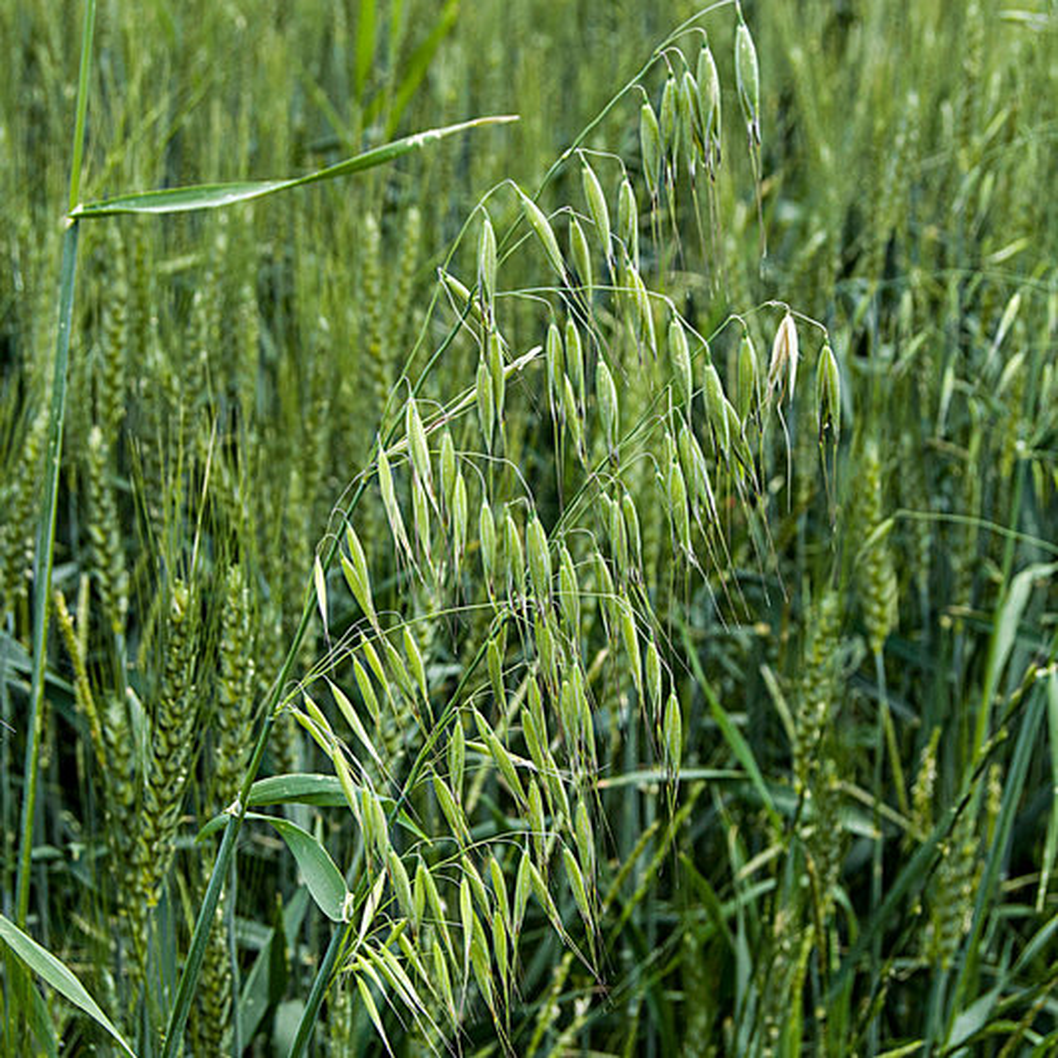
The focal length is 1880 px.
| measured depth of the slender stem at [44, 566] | 42.3 cm |
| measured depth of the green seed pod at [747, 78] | 38.6 cm |
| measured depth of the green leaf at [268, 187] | 39.6 cm |
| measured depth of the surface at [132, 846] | 46.5 cm |
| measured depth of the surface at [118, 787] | 47.7 cm |
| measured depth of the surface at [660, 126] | 37.0 cm |
